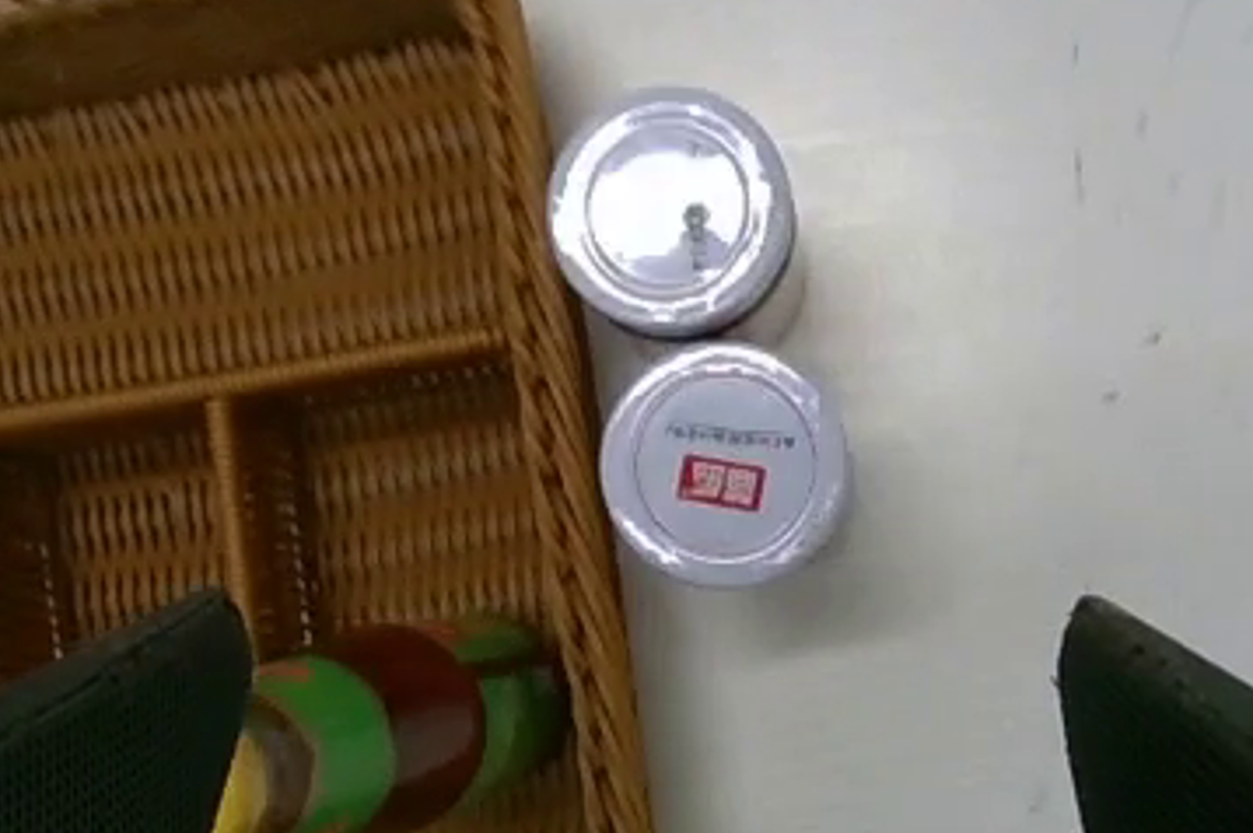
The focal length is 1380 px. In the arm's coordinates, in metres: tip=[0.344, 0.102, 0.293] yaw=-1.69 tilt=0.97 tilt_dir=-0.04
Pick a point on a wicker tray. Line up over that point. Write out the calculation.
Wicker tray: at (43, 302)
Going straight down, the gripper lands at: (793, 597)
Gap right in the picture ~ -0.246 m
Gap up in the picture ~ 0.095 m
Picture right, in the arm's axes = (cos(yaw), sin(yaw)) = (cos(-1.69), sin(-1.69)) = (-0.119, -0.993)
Picture up, in the arm's axes = (-sin(yaw), cos(yaw)) = (0.993, -0.119)
Move = gap right * picture right + gap up * picture up = -0.246 * (-0.119, -0.993) + 0.095 * (0.993, -0.119) = (0.124, 0.233) m
New position = tip + move = (0.344, 0.102) + (0.124, 0.233) = (0.468, 0.335) m
Length of the move = sqrt(0.124**2 + 0.233**2) = 0.264 m
Lined up before moving (within 0.02 m)? 0.264 >= 0.02, so no
